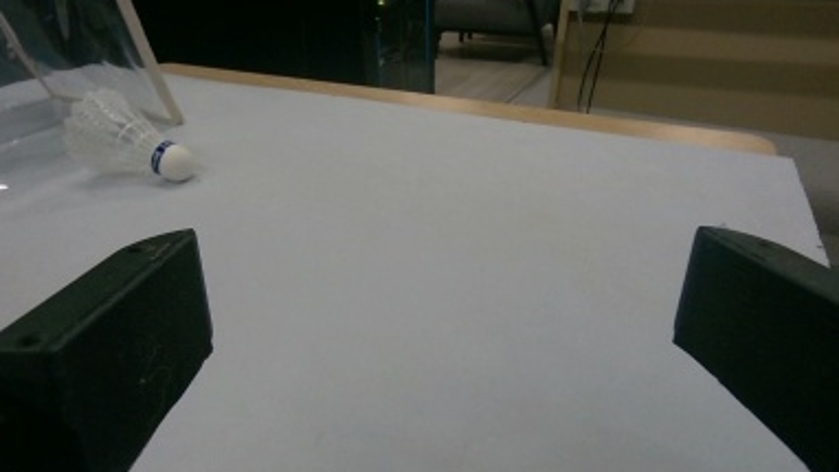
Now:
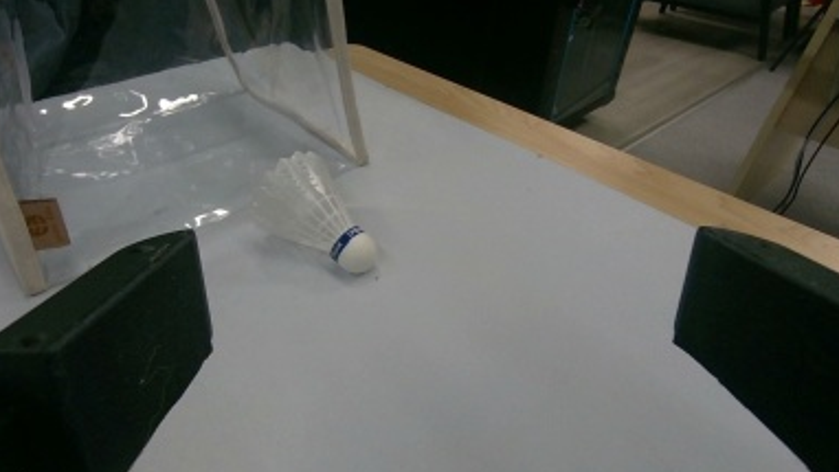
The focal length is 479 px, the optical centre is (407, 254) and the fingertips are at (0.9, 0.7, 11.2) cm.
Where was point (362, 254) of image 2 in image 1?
[181, 158]
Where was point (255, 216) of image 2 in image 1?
[77, 165]
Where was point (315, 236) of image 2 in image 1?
[135, 158]
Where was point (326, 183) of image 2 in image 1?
[135, 111]
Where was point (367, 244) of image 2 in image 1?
[184, 152]
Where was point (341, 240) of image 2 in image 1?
[157, 150]
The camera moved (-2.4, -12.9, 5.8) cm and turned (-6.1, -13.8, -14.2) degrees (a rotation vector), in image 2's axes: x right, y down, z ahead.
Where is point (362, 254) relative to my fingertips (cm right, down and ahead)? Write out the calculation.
Same point in image 1: (181, 158)
Lens distortion: small
Corrected for the turn = (181, 158) rotated by (6.1, 13.8, 14.2) degrees = (339, 76)
Shift in y = 76 - 254 = -178 px
Pixels from centre = 76 - 254 = -178 px
Depth = (focal length * move down - pixels from centre * move ahead) / shift = (479 * (-12.9) - (-178) * 5.8) / (-178) = (-6179.1 - (-1032.4)) / (-178) = -5146.7 / (-178) = 28.9 cm
Right of the camera = (x - centre x) * depth / focal length = (362 - 407) * 28.9 / 479 = -2.7 cm
Down from the camera = (y - centre y) * depth / focal length = (254 - 254) * 28.9 / 479 = 0.0 cm
From the fingertips = (right, down, depth) - fingertips = (-2.7, 0.0, 28.9) - (0.9, 0.7, 11.2) = (-3.6, -0.7, 17.7) cm
Between the fingers? no
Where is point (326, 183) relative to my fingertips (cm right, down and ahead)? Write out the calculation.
Same point in image 1: (135, 111)
Lens distortion: small
Corrected for the turn = (135, 111) rotated by (6.1, 13.8, 14.2) degrees = (308, 23)
Shift in y = 23 - 183 = -160 px
Pixels from centre = 23 - 254 = -231 px
Depth = (focal length * move down - pixels from centre * move ahead) / shift = (479 * (-12.9) - (-231) * 5.8) / (-160) = (-6179.1 - (-1339.8)) / (-160) = -4839.3 / (-160) = 30.2 cm
Right of the camera = (x - centre x) * depth / focal length = (326 - 407) * 30.2 / 479 = -5.1 cm
Down from the camera = (y - centre y) * depth / focal length = (183 - 254) * 30.2 / 479 = -4.5 cm
From the fingertips = (right, down, depth) - fingertips = (-5.1, -4.5, 30.2) - (0.9, 0.7, 11.2) = (-6.0, -5.2, 19.0) cm
Between the fingers? no
